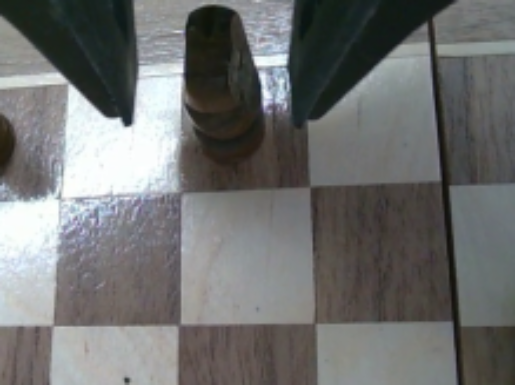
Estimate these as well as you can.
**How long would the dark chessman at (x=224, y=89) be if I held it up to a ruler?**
3.4 cm

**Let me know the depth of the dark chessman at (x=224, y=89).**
9.4 cm

